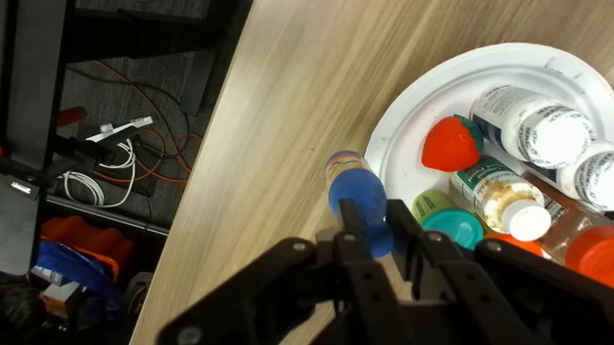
depth at the blue bottle seen at x=357, y=189 (centimeters) ... 18.4
width (the red strawberry) (centimeters) ... 4.1
the green-labelled bottle seen at x=496, y=191 camera range (centimeters) ... 24.9
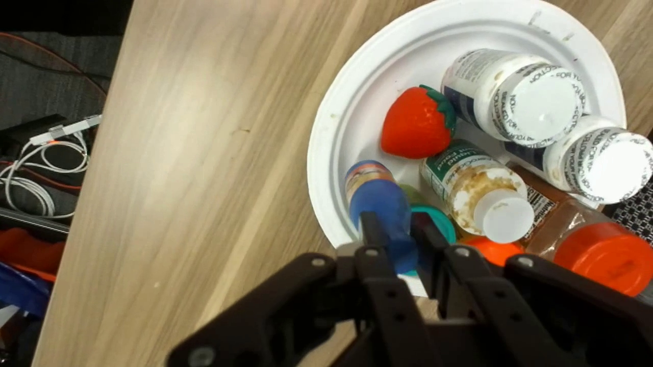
depth at the toy strawberry (centimeters) ... 22.5
width (the toy strawberry) (centimeters) ... 4.3
the narrow-capped bottle camera range (centimeters) ... 20.3
